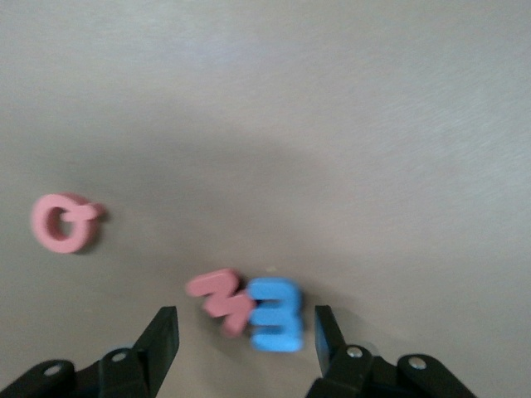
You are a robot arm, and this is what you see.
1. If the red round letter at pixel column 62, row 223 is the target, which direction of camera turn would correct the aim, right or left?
left
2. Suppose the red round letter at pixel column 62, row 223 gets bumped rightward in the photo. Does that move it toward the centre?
yes
